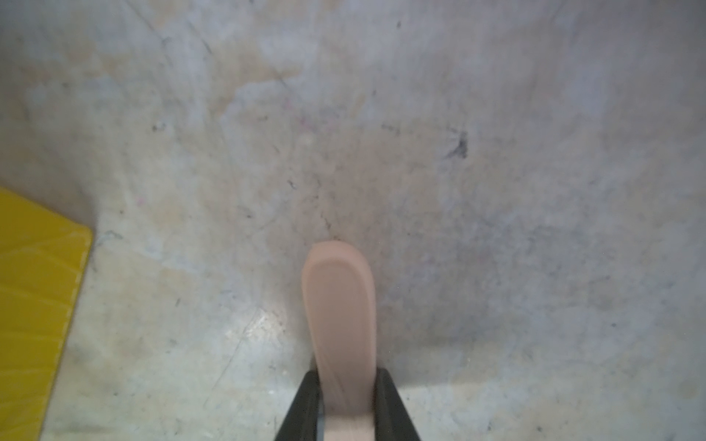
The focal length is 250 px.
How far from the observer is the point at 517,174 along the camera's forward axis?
0.08m

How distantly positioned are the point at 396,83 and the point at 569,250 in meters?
0.08

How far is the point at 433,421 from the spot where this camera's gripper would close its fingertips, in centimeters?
4.1

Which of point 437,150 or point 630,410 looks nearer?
point 437,150

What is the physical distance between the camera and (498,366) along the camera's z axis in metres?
0.09

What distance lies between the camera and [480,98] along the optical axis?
0.231 ft

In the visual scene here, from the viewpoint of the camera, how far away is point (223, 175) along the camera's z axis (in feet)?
0.25

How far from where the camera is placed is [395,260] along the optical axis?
0.08m

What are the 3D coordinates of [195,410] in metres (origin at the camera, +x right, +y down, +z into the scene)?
(-0.062, 0.068, 0.100)

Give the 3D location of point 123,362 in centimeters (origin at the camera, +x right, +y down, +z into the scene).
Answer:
(-8.6, 4.6, 9.4)

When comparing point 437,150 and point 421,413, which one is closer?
point 437,150

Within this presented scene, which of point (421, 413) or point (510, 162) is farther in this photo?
point (421, 413)

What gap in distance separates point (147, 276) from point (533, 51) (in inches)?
5.30

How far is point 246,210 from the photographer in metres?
0.08

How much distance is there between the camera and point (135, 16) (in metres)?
0.07

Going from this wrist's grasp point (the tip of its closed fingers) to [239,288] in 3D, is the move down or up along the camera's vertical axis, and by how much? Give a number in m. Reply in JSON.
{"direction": "up", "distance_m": 0.032}

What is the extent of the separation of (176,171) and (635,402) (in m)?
0.19

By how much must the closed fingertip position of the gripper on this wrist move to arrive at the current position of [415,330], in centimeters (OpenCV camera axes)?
(2.4, -1.7, -0.5)

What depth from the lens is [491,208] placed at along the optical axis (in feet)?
0.26

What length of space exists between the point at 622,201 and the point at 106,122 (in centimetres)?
15.8

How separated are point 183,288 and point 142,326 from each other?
0.075ft

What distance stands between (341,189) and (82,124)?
0.08m

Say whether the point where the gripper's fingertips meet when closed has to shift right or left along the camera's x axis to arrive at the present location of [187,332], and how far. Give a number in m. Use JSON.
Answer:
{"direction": "left", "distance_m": 0.059}

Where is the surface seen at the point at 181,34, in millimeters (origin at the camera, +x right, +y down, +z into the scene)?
(-45, -50, 67)

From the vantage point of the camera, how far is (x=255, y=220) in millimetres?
79
